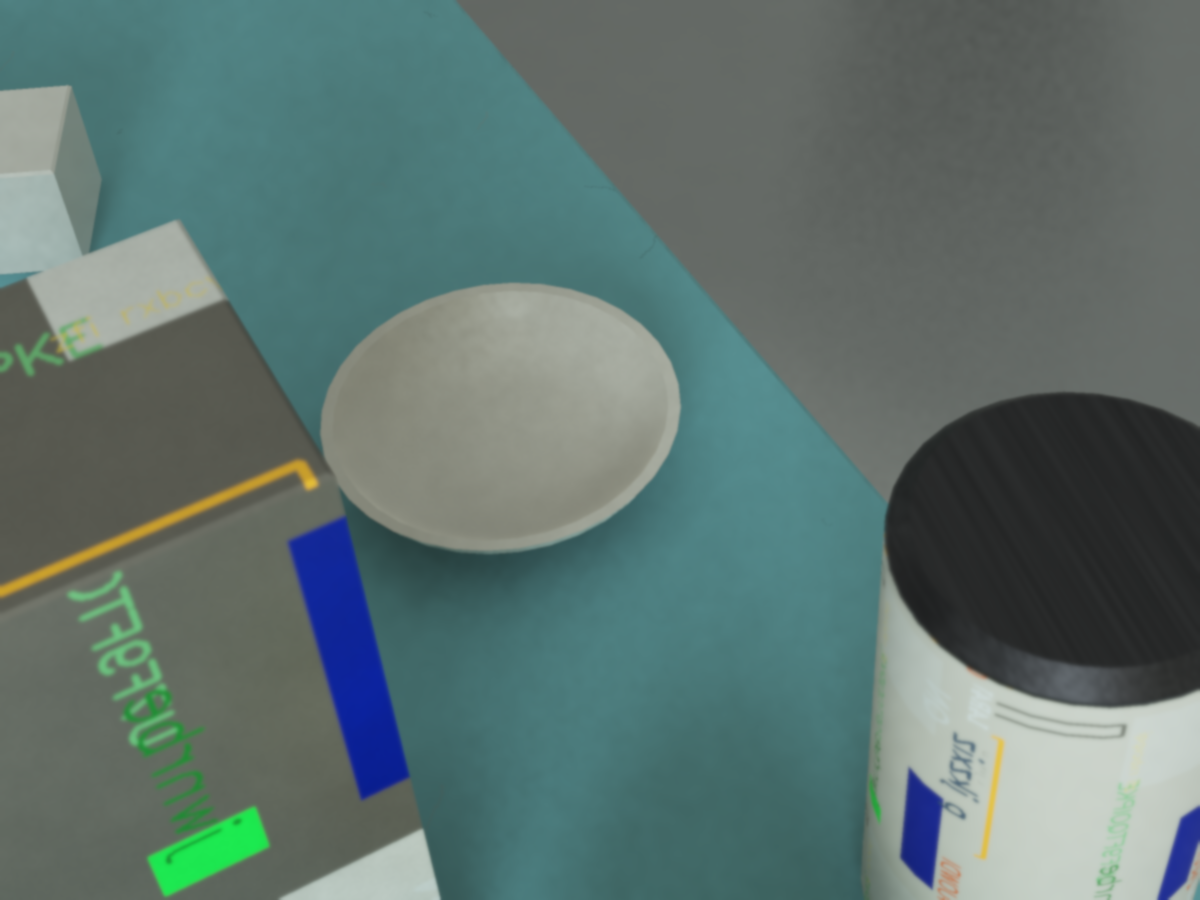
**Question:** Distance between the bowl near x=500, y=417 and the spot at pixel x=886, y=863 please
Use millimeters. Format: JSON
**Answer:** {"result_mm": 173}

**Question:** I want the depth gap: how far behind the spot at pixel x=478, y=236 is the spot at pixel x=1188, y=405 in millimeters? Format: JSON
**Answer:** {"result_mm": 967}

**Question:** Tell me the distance from the camera to the spot at pixel x=1059, y=111. Use millimeters. Format: JSON
**Answer:** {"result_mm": 1768}

**Question:** The bowl near x=500, y=417 is how far from the camera in millimeters? Format: JSON
**Answer:** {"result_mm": 517}

**Question:** Quick check: how far is the spot at pixel x=1059, y=111 from the spot at pixel x=1061, y=522 in millimeters? Format: JSON
**Answer:** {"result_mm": 1502}

**Question:** How far into the scene is the spot at pixel x=886, y=863, counting from the camera in millimeters? Format: JSON
**Answer:** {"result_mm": 391}

